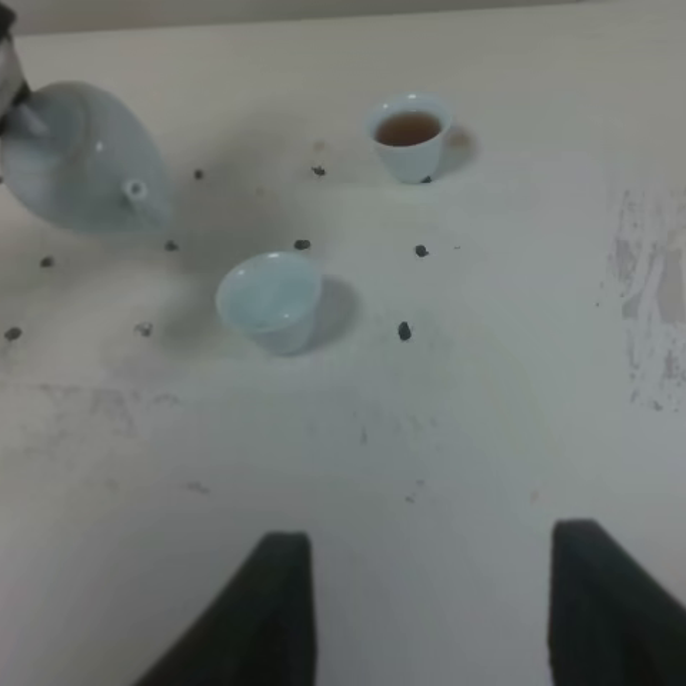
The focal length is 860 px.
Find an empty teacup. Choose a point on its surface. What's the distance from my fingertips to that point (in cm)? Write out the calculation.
Where the fingertips would meet: pixel (424, 569), depth ≈ 12.0 cm
Empty teacup: pixel (267, 296), depth ≈ 48.9 cm
Forward = object depth - fingertip depth = 48.9 - 12.0 = 36.9 cm
Right of the fingertips ≈ -7.4 cm
Down from the fingertips ≈ -6.0 cm
Straight-line distance = √(forward² + right² + down²) = √(36.9² + (-7.4)² + (-6.0)²) = 38.1 cm
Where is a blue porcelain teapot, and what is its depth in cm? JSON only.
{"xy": [72, 165], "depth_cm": 41.2}
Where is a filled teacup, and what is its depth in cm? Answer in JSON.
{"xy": [410, 130], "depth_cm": 56.6}
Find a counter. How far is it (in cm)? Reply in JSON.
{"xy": [536, 430], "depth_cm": 43.3}
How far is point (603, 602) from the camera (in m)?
0.092
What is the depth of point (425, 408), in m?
0.452
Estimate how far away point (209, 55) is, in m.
0.726
